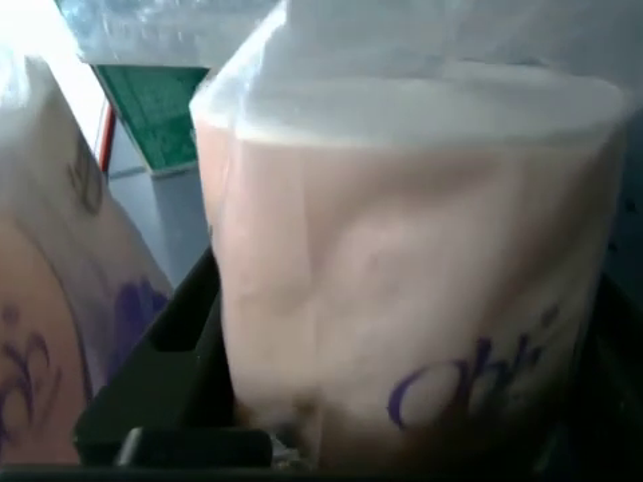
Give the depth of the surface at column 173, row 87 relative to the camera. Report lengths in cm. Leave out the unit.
39.0

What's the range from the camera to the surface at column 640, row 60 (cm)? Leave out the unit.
19.0

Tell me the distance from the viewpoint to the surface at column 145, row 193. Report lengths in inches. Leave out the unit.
16.2

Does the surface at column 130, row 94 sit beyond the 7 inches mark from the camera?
yes

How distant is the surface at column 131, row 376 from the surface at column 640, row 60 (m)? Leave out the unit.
0.240

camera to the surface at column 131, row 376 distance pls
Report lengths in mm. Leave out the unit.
80

